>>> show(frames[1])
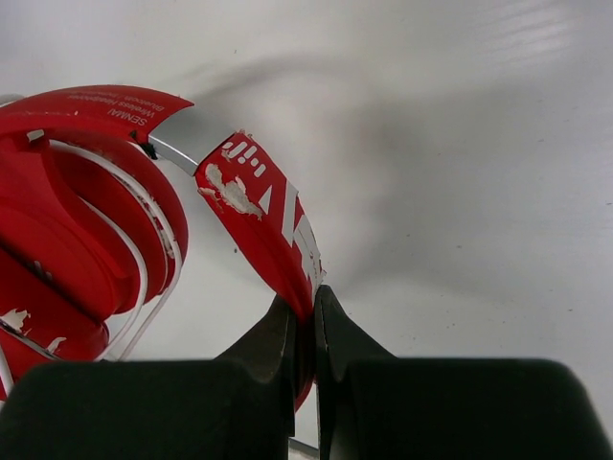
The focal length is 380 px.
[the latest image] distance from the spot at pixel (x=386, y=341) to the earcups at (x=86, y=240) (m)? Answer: 0.196 m or so.
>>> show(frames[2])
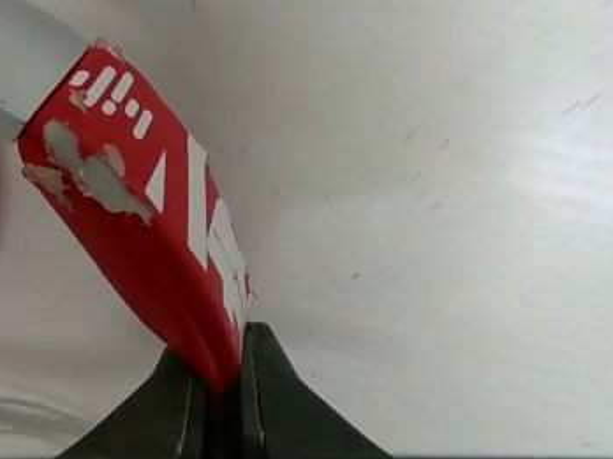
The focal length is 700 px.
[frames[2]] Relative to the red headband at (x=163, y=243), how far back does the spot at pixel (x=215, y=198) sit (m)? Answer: About 0.021 m.
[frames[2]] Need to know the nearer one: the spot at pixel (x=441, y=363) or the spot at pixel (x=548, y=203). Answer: Looks like the spot at pixel (x=548, y=203).
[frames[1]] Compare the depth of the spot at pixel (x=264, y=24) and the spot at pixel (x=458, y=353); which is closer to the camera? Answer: The spot at pixel (x=264, y=24) is in front.
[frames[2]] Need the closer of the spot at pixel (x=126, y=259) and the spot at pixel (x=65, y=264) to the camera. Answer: The spot at pixel (x=126, y=259) is closest.
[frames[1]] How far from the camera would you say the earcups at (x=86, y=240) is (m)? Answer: 0.137 m.
